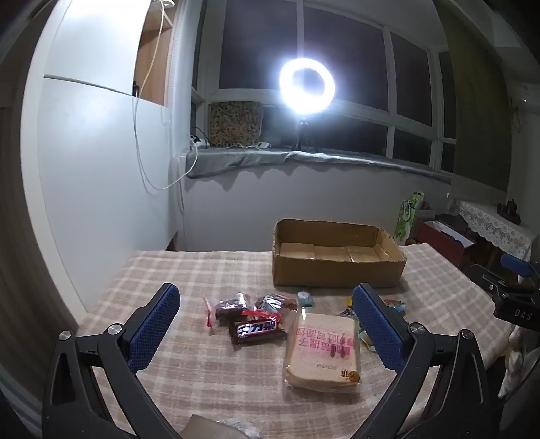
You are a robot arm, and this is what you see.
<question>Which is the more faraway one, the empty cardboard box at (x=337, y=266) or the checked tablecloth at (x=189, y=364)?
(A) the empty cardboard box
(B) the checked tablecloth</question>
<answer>A</answer>
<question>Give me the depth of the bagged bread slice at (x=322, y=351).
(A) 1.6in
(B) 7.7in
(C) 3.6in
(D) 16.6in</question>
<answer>B</answer>
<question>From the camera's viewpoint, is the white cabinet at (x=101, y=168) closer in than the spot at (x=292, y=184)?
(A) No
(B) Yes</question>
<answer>B</answer>
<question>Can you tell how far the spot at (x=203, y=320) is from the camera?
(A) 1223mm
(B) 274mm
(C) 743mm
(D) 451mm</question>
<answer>B</answer>
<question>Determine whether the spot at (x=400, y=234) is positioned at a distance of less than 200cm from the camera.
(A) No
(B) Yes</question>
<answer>B</answer>
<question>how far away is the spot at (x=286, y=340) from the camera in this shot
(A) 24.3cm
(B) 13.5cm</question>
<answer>A</answer>
